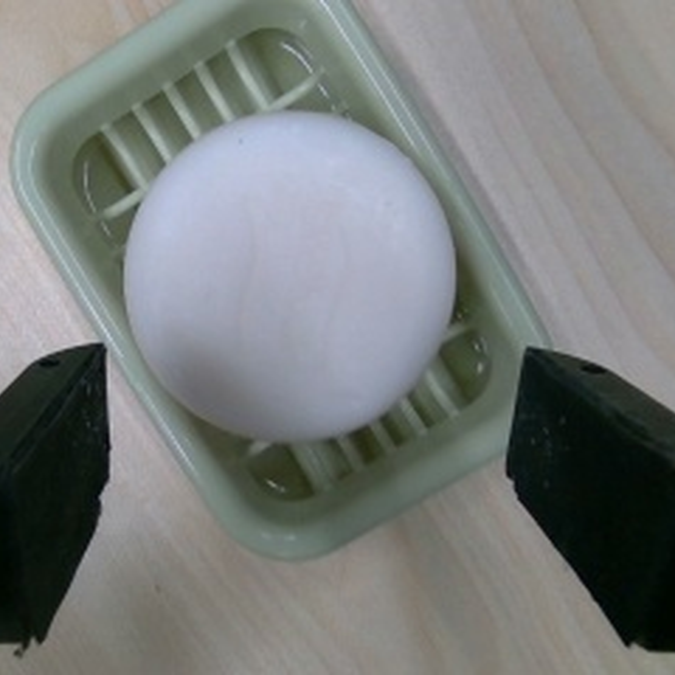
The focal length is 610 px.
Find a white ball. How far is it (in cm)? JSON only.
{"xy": [288, 248], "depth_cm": 11.3}
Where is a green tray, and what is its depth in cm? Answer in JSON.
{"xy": [232, 60], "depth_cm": 14.4}
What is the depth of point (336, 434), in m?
0.12
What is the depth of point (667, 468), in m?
0.07
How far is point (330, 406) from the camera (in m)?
0.12
